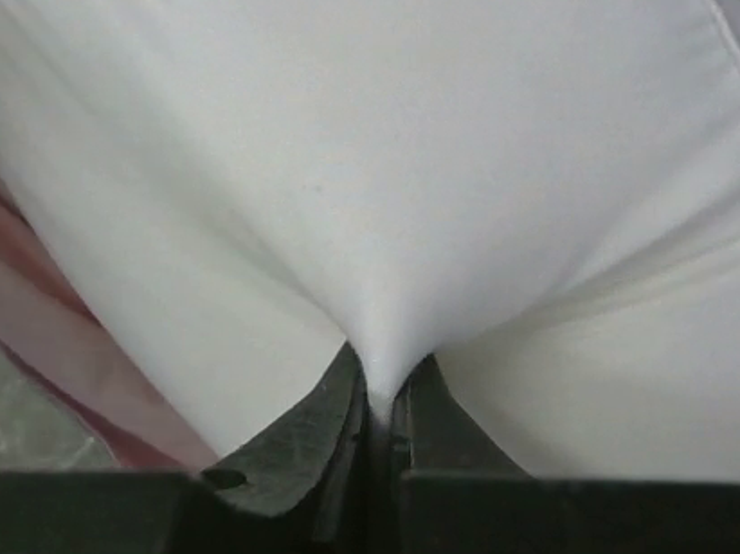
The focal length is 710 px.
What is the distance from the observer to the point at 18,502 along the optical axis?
1.36 inches

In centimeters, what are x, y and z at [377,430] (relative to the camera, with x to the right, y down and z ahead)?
(0.1, 2.1, 9.7)

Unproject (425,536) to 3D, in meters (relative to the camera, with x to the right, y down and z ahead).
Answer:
(0.003, 0.012, 0.032)

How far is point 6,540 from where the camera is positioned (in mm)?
33

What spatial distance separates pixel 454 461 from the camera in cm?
8.1

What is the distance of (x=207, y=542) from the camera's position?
3.8 centimetres

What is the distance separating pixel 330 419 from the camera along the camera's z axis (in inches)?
3.78

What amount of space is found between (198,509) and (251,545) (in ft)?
0.036

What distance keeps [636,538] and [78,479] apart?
1.04 inches

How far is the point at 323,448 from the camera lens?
8.6 centimetres

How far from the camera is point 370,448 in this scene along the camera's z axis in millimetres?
86

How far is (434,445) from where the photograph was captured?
0.086 metres

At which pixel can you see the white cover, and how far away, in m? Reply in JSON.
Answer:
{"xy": [386, 355], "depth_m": 0.124}

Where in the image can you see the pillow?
[420, 103]
